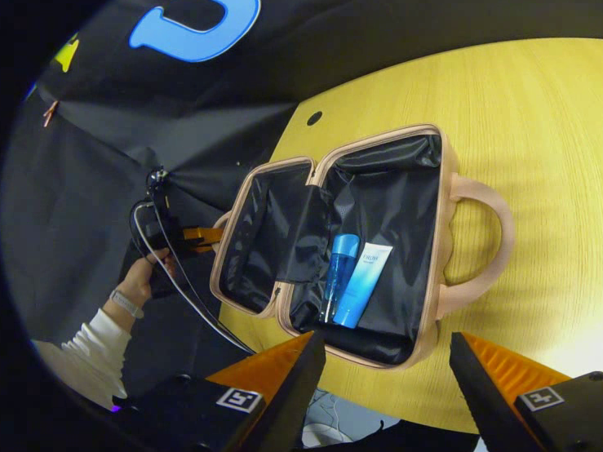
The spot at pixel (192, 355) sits 928 millimeters from the camera.
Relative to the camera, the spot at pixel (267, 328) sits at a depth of 495 millimeters.
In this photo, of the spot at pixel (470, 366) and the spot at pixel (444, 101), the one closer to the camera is the spot at pixel (470, 366).
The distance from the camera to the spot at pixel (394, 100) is 438 millimeters.
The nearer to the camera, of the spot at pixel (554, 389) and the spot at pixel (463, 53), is the spot at pixel (554, 389).
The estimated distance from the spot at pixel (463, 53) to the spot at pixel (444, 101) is 183 millimeters.
